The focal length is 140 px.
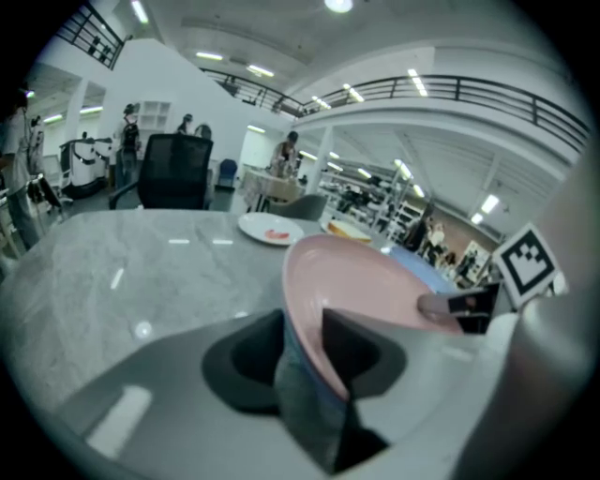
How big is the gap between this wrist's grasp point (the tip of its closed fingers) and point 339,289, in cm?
5.9

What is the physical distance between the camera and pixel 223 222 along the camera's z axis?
283 millimetres

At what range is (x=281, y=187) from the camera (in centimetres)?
164.5

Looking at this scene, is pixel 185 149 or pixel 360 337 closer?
pixel 360 337

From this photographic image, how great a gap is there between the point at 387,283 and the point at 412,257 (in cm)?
39.6

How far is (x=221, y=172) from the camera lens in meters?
3.00

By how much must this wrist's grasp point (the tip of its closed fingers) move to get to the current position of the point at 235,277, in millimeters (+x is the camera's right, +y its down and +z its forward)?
(-92, -7, 59)

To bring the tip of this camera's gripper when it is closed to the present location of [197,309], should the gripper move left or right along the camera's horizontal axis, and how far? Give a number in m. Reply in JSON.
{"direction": "left", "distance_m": 0.111}

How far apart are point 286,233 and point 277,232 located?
0.02m

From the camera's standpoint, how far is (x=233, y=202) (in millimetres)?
2751

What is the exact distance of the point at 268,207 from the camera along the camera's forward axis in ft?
3.37

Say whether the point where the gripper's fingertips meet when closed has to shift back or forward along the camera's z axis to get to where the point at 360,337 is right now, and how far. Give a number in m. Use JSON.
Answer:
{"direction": "back", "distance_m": 0.038}

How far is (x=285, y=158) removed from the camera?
6.863 feet

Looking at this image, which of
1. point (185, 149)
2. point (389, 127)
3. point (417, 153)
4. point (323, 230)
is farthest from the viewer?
point (417, 153)

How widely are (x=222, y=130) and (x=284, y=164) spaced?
226.0 cm

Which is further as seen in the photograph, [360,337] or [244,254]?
[244,254]

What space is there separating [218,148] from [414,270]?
4.07m

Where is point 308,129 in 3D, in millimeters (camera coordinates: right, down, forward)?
(231, -3404, 3654)

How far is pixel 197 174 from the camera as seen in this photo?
771 mm

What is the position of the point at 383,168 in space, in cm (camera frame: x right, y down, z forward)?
(141.1, -124.7, 205.7)

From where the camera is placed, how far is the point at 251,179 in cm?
152.7

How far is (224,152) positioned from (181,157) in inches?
116.09

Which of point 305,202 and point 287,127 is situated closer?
point 305,202

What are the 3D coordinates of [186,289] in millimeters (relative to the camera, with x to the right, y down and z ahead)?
(-127, 53, 126)

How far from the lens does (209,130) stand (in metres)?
2.42

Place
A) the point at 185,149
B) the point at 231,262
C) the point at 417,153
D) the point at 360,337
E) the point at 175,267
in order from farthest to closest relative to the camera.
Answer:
the point at 417,153 > the point at 185,149 > the point at 231,262 > the point at 175,267 > the point at 360,337

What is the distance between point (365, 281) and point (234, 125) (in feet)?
13.73
